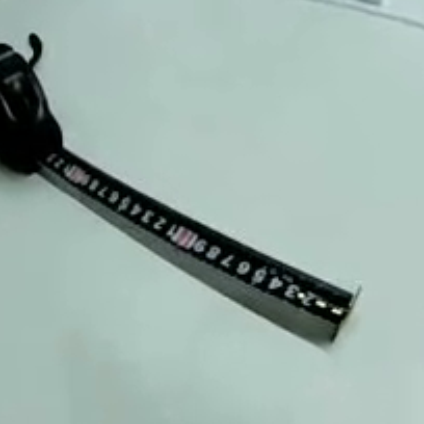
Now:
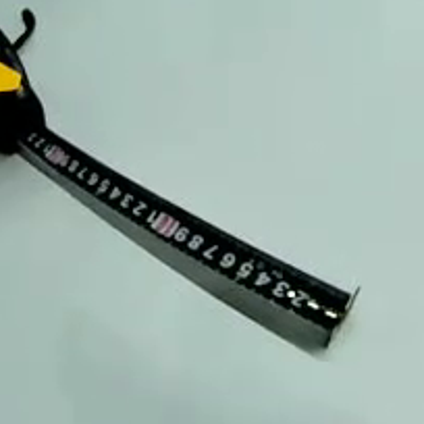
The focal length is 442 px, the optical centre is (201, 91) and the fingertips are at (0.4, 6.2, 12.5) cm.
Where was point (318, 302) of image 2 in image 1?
[325, 301]
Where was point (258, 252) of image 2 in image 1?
[271, 259]
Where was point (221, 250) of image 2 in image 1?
[237, 259]
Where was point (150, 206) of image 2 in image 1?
[170, 221]
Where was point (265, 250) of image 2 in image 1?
[276, 258]
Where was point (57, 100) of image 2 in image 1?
[70, 123]
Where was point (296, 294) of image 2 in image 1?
[305, 295]
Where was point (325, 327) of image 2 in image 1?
[333, 322]
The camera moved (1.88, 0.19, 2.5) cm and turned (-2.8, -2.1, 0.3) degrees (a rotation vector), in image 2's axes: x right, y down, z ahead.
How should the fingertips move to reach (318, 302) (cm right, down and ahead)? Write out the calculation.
In image 1: (325, 301)
Lens distortion: too large to triangulate
Estimated depth: about 18.0 cm
Right of the camera: about 5.3 cm
Down from the camera: about 9.6 cm
From the fingertips = (right, down, depth) - fingertips = (5.3, 9.6, 18.0) - (0.4, 6.2, 12.5) = (4.9, 3.4, 5.5) cm
Would closing now pinch that exact spot? no
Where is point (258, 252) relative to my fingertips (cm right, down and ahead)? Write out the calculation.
In image 1: (271, 259)
Lens distortion: significant, but it mostly cancels in the depth
Corrected for the turn = (271, 259) rotated by (2.8, 2.1, -0.3) degrees = (287, 235)
Disparity in x = 287 - 258 = 29 px
Pixels from centre = 287 - 201 = 86 px
Depth = (focal length * move right - pixels from centre * move ahead) / disparity = (442 * 1.88 - 86 * 2.5) / 29 = (830.96 - 215) / 29 = 615.96 / 29 = 21.2 cm
Right of the camera: about 2.9 cm
Down from the camera: about 8.1 cm
From the fingertips = (right, down, depth) - fingertips = (2.9, 8.1, 21.2) - (0.4, 6.2, 12.5) = (2.5, 1.9, 8.7) cm
Would closing now pinch that exact spot? no
